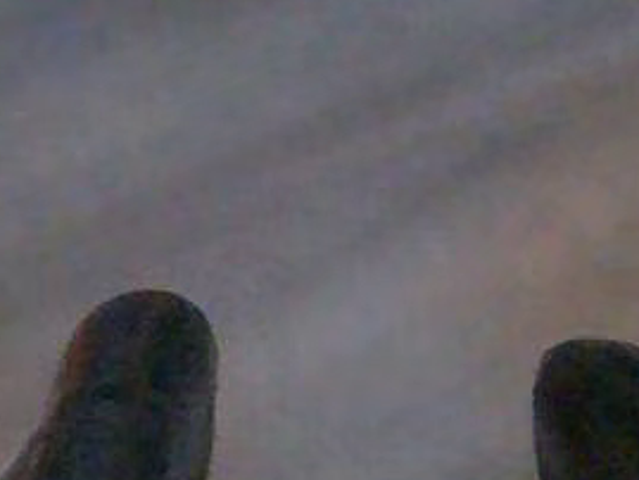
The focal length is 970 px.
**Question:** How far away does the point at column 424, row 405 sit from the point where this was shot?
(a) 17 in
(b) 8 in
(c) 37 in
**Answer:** b

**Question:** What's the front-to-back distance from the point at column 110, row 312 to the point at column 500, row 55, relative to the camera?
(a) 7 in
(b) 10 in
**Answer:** a

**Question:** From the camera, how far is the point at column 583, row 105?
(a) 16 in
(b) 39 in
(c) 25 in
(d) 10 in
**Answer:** d

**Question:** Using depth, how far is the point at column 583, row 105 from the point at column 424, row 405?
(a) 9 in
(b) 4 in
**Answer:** b

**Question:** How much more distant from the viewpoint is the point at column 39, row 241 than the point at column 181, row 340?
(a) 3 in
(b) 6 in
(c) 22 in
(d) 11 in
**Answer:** b

